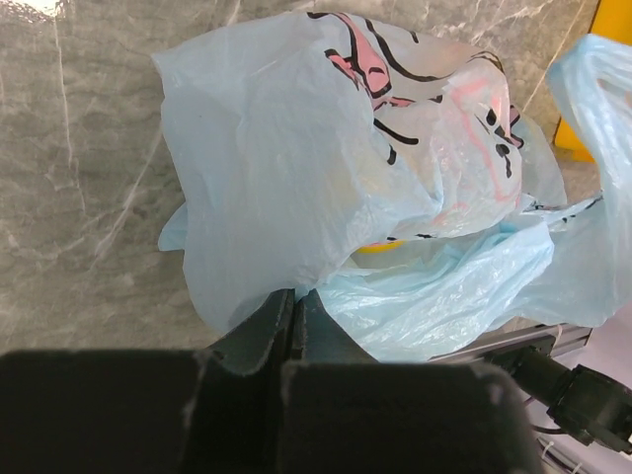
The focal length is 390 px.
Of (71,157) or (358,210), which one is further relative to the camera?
(71,157)

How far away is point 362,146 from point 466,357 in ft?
1.458

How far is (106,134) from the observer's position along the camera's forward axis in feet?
0.632

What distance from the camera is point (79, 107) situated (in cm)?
18.3

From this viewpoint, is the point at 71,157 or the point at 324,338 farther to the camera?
the point at 71,157

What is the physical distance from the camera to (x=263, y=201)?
0.135 m

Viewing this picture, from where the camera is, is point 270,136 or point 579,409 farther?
point 579,409

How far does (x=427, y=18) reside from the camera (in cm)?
27.9

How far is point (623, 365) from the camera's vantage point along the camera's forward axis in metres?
0.716

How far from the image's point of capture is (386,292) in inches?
6.33

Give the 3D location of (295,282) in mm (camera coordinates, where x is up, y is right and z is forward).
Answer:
(-15, -6, 132)

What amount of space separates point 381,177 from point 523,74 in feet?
1.047

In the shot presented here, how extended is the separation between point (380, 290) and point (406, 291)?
12 mm

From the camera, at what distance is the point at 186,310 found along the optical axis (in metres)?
0.251

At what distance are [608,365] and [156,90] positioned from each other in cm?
90.0

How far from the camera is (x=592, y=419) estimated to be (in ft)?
1.526

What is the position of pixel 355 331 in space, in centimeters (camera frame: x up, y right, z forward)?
(-3.7, 1.7, 15.4)
